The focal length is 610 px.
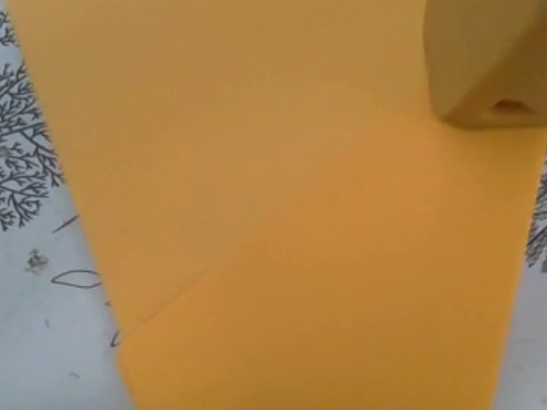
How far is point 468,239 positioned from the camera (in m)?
0.08

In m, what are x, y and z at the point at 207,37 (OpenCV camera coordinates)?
(-0.012, -0.031, 0.115)

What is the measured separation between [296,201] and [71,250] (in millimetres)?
56

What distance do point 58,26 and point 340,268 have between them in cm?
8.8

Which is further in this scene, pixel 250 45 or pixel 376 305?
pixel 250 45

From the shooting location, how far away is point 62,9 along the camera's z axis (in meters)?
0.14

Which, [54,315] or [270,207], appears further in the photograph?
[54,315]

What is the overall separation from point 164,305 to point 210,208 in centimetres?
2.0

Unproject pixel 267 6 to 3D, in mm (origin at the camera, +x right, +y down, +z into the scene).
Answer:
(-1, -35, 108)

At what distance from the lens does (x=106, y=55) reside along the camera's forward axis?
0.418ft

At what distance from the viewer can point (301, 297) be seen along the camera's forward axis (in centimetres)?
9.0

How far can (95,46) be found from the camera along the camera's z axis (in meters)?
0.13

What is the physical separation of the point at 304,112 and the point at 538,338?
6.5cm

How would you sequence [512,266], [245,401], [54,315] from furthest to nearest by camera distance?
[54,315] → [245,401] → [512,266]

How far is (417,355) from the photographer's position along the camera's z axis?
0.08 metres

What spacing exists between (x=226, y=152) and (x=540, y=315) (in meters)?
0.07

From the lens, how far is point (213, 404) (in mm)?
99

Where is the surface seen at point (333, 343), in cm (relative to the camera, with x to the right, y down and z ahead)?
(0.9, 2.0, 8.6)

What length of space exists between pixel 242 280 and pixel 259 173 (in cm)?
1.8

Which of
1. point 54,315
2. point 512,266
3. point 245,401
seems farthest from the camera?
point 54,315

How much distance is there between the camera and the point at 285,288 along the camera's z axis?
3.64 inches

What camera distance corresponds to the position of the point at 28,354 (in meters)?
0.12

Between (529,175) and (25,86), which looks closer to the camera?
(529,175)
